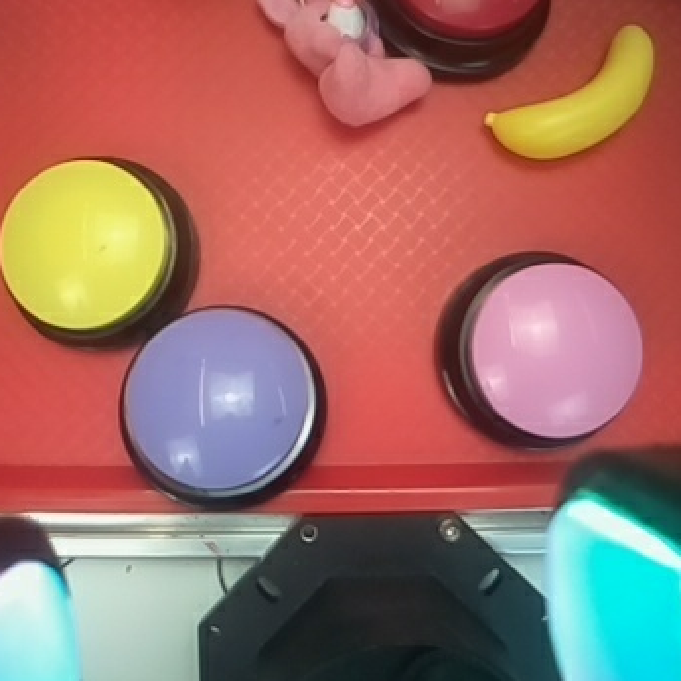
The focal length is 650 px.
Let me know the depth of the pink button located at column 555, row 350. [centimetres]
26.3 cm.
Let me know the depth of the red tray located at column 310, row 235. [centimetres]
30.1 cm.
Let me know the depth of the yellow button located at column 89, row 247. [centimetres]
26.3 cm.
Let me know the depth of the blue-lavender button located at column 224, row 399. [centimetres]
25.0 cm.
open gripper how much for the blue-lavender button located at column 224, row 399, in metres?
Somewhere near 0.076 m.
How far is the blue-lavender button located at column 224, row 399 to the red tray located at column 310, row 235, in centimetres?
I'd say 9.2 cm.
